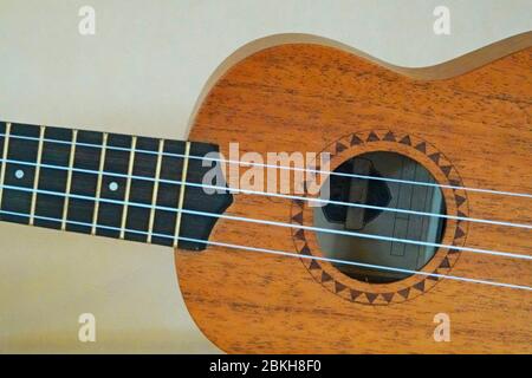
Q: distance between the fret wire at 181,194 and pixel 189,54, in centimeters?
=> Close to 9.9 centimeters.
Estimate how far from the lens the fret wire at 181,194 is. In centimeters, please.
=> 41.2 centimeters.
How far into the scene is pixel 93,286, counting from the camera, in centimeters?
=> That's 49.6 centimeters.
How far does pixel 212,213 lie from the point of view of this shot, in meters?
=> Somewhere near 0.413 meters.
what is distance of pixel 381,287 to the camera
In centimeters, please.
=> The camera is 41.8 centimeters from pixel 381,287.
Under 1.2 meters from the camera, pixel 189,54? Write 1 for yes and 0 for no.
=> 1
